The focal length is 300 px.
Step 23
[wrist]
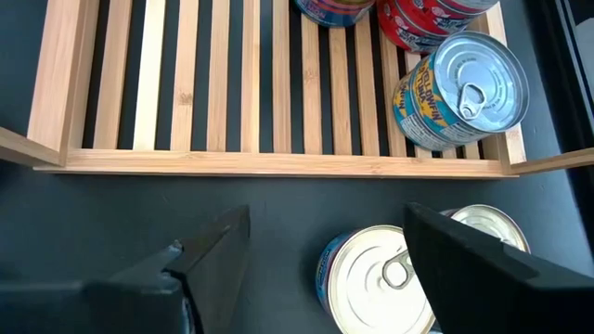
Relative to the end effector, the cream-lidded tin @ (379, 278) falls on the right.
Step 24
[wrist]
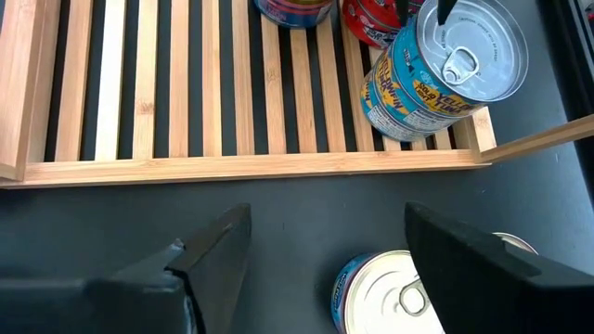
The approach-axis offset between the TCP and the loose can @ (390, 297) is 7.6 cm.
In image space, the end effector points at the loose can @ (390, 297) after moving down.
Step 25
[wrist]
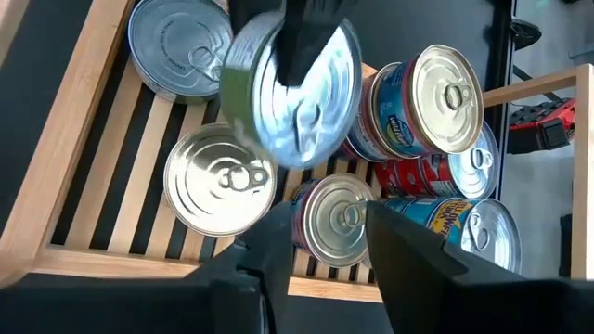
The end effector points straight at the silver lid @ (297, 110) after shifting 1.0 cm to the left and 2.7 cm up.
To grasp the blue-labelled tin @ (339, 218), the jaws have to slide right.
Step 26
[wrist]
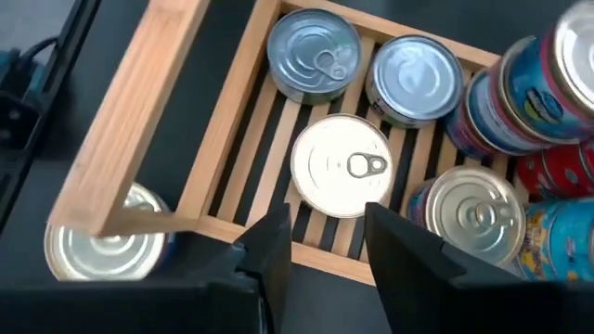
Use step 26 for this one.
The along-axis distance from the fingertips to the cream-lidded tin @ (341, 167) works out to 13.1 cm.
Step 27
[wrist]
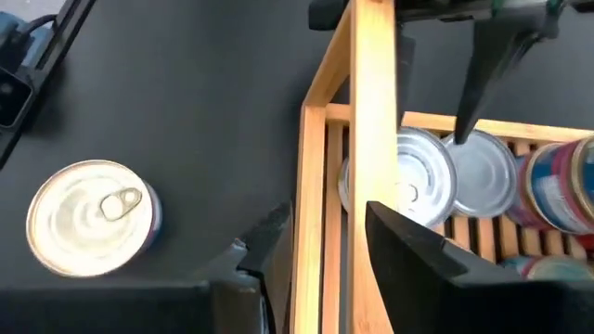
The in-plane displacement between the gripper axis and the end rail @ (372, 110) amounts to 2.5 cm to the right and 3.2 cm up.
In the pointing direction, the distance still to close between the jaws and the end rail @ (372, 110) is 4.5 cm.
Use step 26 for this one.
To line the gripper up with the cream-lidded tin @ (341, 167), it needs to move 2.6 cm to the right.
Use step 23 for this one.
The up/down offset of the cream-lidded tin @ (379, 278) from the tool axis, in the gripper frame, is 9.8 cm down.
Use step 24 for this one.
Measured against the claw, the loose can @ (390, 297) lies right.
